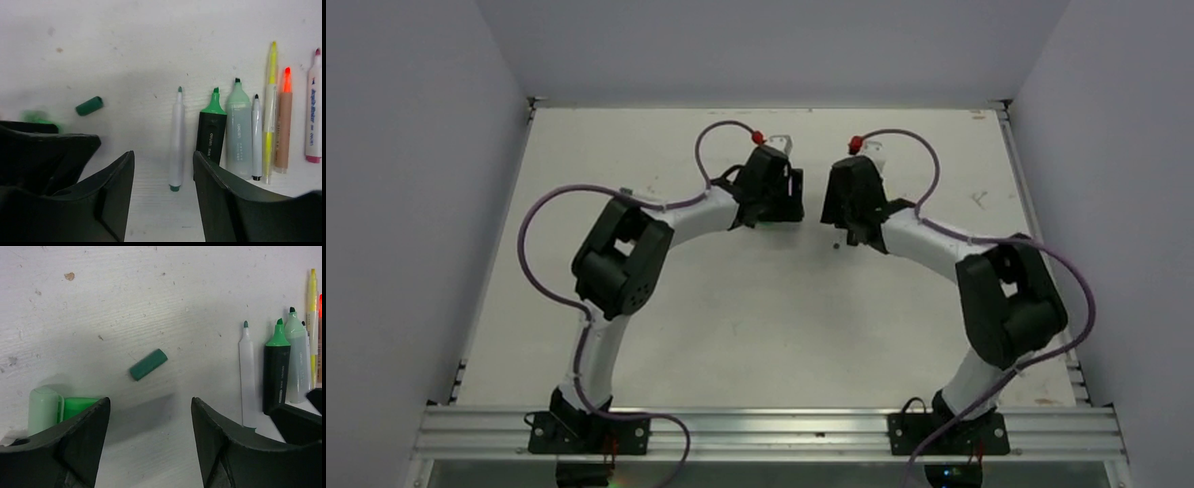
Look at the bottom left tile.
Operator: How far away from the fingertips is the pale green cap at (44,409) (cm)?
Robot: around 7.3 centimetres
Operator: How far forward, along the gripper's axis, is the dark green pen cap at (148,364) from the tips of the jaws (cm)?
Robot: around 2.9 centimetres
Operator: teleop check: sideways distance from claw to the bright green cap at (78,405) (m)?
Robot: 0.052 metres to the left
